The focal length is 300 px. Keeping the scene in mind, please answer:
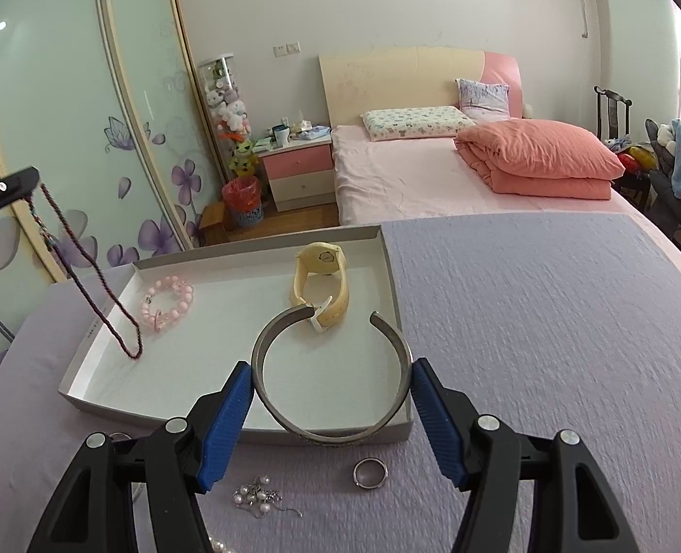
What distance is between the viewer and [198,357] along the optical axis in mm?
242

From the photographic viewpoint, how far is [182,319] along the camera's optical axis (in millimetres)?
281

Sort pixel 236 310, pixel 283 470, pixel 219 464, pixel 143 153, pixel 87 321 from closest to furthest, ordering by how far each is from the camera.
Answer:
pixel 219 464, pixel 283 470, pixel 236 310, pixel 87 321, pixel 143 153

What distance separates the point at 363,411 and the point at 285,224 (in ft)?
5.80

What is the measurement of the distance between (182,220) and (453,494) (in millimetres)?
1741

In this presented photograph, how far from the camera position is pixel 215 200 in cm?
196.6

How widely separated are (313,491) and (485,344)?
0.17m

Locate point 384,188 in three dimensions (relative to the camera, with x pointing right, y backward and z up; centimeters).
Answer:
(17.3, -111.8, 34.3)

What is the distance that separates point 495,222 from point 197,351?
373mm

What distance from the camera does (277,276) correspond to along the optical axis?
31.1cm

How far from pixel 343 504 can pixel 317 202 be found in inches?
76.71

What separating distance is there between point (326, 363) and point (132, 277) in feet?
0.96

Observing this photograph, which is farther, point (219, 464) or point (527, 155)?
point (527, 155)

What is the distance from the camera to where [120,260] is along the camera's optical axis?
1.01 metres

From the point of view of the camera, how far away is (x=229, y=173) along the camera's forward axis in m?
2.06

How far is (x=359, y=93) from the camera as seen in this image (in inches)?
68.84

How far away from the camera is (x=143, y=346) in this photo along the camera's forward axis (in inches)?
10.16

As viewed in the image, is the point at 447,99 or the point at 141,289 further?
the point at 447,99

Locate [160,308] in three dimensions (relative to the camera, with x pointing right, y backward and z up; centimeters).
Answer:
(-20.7, -29.8, -3.5)

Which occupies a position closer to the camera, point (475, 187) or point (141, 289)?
point (141, 289)

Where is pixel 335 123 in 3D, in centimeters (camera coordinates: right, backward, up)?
(-3.1, -188.0, 105.9)

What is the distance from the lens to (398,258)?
313 mm

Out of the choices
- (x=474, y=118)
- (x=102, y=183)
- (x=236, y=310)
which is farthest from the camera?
(x=474, y=118)
